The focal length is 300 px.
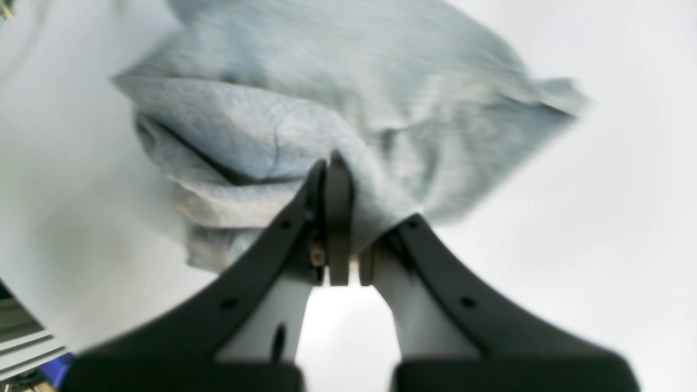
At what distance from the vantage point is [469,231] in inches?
10.77

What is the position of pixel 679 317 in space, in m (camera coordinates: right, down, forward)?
(0.316, 0.116, 0.278)

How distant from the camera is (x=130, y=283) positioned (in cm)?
25.8

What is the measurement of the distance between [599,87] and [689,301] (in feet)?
0.73

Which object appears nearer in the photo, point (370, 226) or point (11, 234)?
point (370, 226)

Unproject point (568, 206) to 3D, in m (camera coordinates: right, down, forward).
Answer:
(0.207, 0.010, 0.279)

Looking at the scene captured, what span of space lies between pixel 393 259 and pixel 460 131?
21.4 centimetres

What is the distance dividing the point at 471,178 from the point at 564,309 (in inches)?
5.85

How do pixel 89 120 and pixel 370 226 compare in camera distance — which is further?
pixel 89 120

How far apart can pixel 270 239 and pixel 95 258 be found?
10.68 inches

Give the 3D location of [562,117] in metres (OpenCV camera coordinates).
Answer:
(0.204, -0.075, 0.283)

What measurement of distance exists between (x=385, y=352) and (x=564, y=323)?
0.550 ft

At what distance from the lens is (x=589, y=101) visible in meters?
0.29

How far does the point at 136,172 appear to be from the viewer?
265mm

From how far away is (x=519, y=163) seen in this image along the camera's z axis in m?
0.28

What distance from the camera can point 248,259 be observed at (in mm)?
72

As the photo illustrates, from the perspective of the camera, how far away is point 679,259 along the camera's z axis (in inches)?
11.08

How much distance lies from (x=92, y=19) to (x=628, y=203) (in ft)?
1.75

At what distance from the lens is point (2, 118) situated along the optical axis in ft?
0.86

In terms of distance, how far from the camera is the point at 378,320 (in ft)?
0.87
